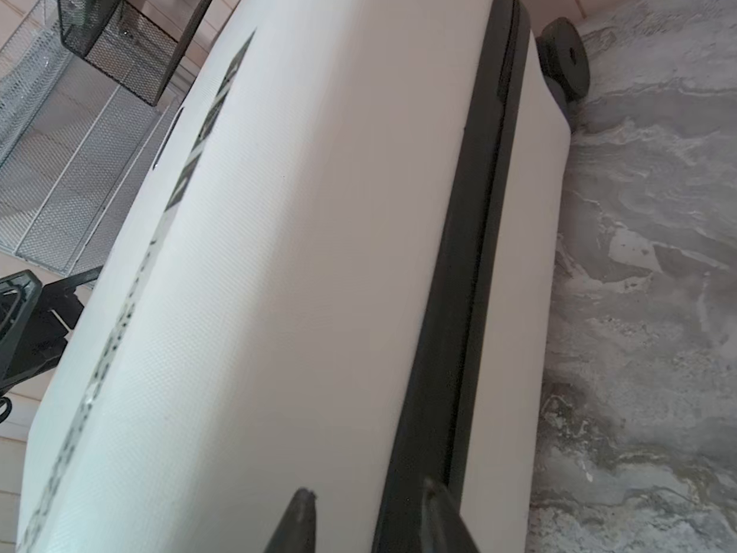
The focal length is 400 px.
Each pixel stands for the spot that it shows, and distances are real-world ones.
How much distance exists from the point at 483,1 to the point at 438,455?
176 millimetres

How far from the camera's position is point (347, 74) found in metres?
0.128

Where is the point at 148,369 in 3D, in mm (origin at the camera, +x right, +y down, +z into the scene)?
(-63, 25, 112)

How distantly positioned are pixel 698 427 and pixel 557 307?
0.093 metres

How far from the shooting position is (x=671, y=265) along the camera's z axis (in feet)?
0.724

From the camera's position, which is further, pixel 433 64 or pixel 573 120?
pixel 573 120

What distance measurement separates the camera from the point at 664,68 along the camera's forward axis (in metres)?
0.279

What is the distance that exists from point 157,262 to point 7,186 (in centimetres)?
68.4

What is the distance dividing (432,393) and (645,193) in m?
0.204

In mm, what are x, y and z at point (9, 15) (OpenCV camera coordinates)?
(-558, -381, 606)

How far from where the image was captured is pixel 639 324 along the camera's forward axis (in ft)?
0.721

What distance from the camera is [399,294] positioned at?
0.436 ft

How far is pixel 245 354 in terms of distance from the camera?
0.107m

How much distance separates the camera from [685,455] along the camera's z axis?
18.2 centimetres

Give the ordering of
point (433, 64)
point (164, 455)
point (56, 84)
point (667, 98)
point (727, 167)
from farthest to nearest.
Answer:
point (56, 84) → point (667, 98) → point (727, 167) → point (433, 64) → point (164, 455)

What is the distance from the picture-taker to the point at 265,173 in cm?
11.9

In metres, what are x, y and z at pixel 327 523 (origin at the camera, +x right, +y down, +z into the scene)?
(-0.012, 0.068, 0.114)

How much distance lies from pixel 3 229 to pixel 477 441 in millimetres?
755

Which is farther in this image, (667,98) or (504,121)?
(667,98)

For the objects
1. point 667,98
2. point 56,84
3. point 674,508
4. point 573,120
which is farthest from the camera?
point 56,84

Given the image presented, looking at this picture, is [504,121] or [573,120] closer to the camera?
[504,121]

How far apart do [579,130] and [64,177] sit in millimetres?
731

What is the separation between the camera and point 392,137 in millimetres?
135
